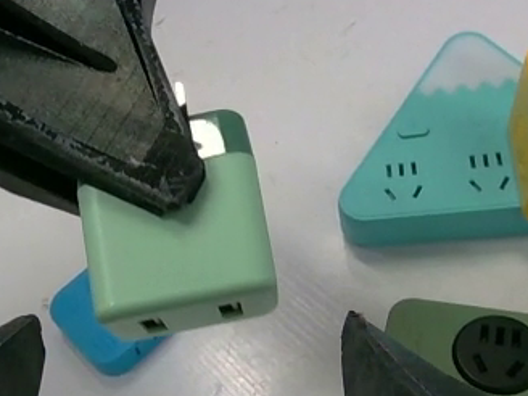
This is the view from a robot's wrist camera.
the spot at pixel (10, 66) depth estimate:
0.147 m
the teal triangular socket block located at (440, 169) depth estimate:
0.339 m
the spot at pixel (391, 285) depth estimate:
0.338 m
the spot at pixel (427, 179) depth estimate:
0.338 m
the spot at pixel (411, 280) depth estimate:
0.337 m
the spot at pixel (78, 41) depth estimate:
0.149 m
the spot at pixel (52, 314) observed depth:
0.349 m
